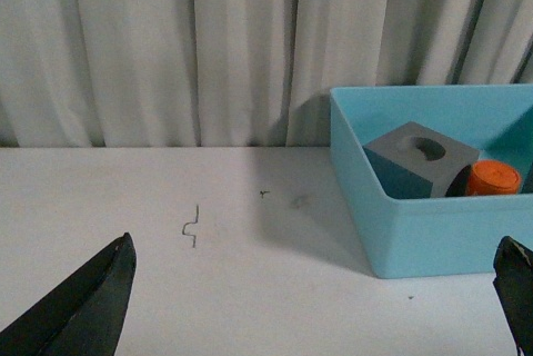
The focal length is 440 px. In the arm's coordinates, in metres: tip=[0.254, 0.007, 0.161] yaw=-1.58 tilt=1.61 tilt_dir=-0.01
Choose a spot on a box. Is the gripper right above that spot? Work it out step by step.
Box: at (443, 230)
Where the gripper would land: below the image
Gap right in the image: about 0.156 m
Gap up in the image: about 0.231 m
Image right, in the arm's axes = (cos(yaw), sin(yaw)) = (cos(-1.58), sin(-1.58)) = (-0.009, -1.000)
Image up, in the arm's axes = (-sin(yaw), cos(yaw)) = (1.000, -0.009)
Move = gap right * image right + gap up * image up = 0.156 * (-0.009, -1.000) + 0.231 * (1.000, -0.009) = (0.230, -0.158) m
New position = tip + move = (0.254, 0.007) + (0.230, -0.158) = (0.484, -0.151) m
Distance to move = sqrt(0.230^2 + (-0.158)^2) = 0.279 m
Lined up (within 0.02 m)? 0.279 >= 0.02, so no
